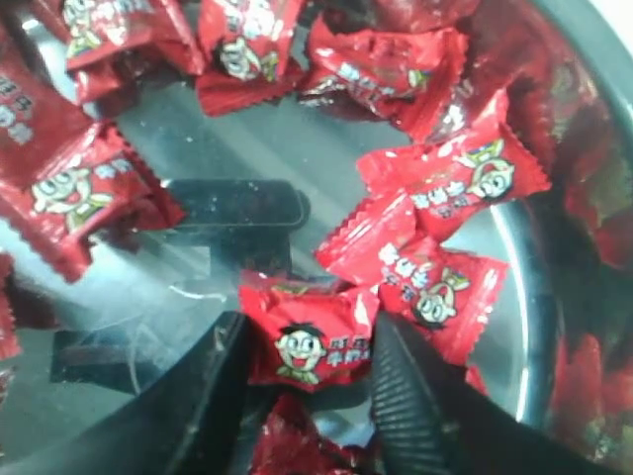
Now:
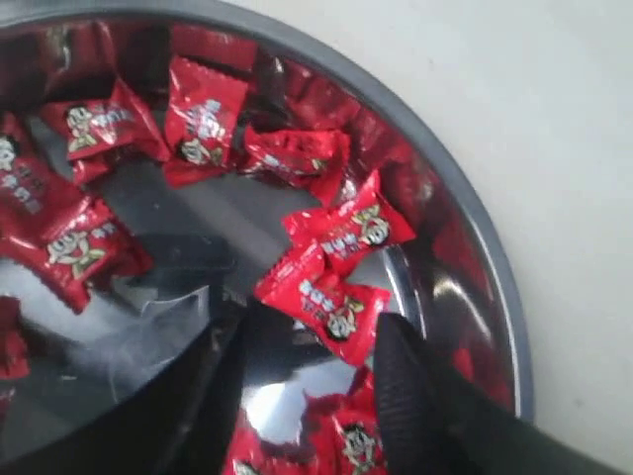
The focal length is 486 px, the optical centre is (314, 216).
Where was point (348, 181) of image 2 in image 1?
[455, 107]
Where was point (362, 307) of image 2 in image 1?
[466, 283]
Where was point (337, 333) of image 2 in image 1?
[430, 318]
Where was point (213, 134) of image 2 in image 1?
[265, 30]
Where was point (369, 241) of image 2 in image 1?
[482, 193]
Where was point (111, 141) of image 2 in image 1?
[120, 40]
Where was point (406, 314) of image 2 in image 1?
[526, 293]
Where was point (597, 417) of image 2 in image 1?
out of view
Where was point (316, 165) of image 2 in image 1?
[414, 80]
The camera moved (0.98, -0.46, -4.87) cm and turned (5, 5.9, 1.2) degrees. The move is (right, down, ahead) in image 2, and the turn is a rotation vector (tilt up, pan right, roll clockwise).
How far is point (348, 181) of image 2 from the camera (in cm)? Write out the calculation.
Same point in image 1: (455, 107)
Lens distortion: small
Corrected for the turn = (455, 107) rotated by (-5, -5.9, -1.2) degrees = (399, 151)
Disparity in x = 399 - 348 = 51 px
Pixels from centre = 399 - 314 = 85 px
Depth = (focal length * move right - pixels from centre * move ahead) / disparity = (486 * 0.98 - 85 * (-4.87)) / 51 = (476.28 - (-413.95)) / 51 = 890.23 / 51 = 17.5 cm
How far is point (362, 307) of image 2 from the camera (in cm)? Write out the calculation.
Same point in image 1: (466, 283)
Lens distortion: small
Corrected for the turn = (466, 283) rotated by (-5, -5.9, -1.2) degrees = (416, 322)
Disparity in x = 416 - 362 = 54 px
Pixels from centre = 416 - 314 = 102 px
Depth = (focal length * move right - pixels from centre * move ahead) / disparity = (486 * 0.98 - 102 * (-4.87)) / 54 = (476.28 - (-496.74)) / 54 = 973.02 / 54 = 18.0 cm
